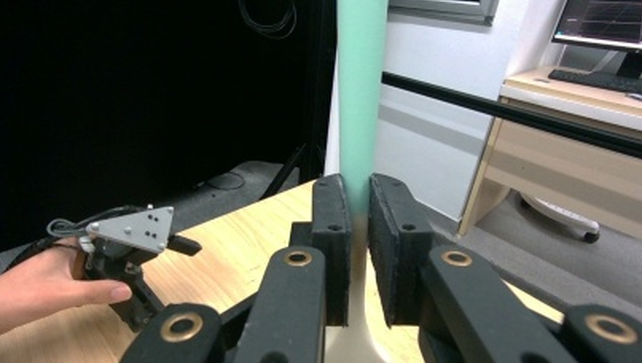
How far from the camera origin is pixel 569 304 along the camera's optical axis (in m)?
1.34

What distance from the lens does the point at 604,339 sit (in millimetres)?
50

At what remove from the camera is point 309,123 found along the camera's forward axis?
1696 mm

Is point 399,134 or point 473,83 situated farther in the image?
point 399,134

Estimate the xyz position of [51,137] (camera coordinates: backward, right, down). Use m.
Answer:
(-1.247, -0.966, -0.157)

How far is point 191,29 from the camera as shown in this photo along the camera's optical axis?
55.73 inches

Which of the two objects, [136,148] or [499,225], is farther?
[499,225]

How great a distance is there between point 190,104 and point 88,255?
52.50 inches

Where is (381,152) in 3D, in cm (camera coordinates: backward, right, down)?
(-187.4, 32.9, -15.9)

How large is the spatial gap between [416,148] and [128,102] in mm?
1289

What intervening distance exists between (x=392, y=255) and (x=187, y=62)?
1597 mm

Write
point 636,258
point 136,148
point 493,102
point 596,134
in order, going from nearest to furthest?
point 596,134, point 493,102, point 136,148, point 636,258

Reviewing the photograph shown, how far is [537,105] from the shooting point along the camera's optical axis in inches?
48.82

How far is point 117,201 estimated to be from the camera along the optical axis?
1.52 m

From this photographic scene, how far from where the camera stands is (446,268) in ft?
0.21

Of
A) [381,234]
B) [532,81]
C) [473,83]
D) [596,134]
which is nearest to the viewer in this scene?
[381,234]

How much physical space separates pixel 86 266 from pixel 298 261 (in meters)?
0.37

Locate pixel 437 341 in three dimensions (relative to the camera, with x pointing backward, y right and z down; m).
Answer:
(-0.069, 0.023, 0.032)

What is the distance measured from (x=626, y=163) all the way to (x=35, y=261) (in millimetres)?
1531

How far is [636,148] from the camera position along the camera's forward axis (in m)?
0.85

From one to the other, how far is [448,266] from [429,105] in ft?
5.35

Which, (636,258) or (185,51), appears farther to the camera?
(636,258)

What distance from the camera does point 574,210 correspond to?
129.0 cm
